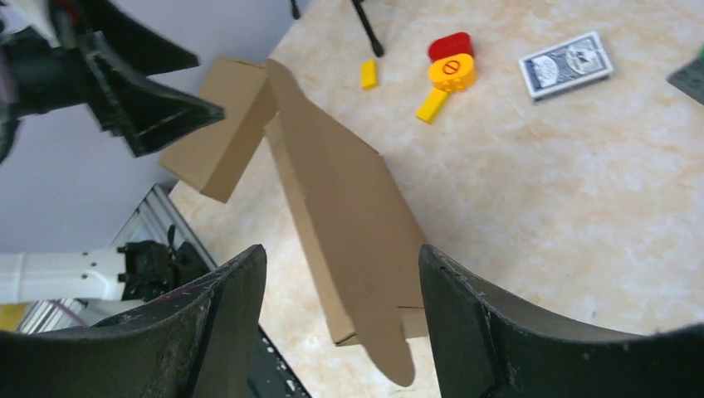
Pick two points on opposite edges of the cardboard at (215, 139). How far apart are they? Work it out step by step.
Physical size ≈ 25.6 cm
Edge pixels: (190, 185), (258, 65)
Size in pixels = √((258 − 190)² + (185 − 65)²) = 138 px
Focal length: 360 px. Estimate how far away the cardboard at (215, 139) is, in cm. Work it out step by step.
Depth = focal length × physical size / size in pixels = 360 × 25.6 / 138 = 66.8 cm
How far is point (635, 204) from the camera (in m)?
0.38
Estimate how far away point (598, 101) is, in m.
0.43
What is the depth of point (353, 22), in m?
0.68
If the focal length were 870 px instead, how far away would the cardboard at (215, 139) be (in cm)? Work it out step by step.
Depth = focal length × physical size / size in pixels = 870 × 25.6 / 138 = 161.4 cm
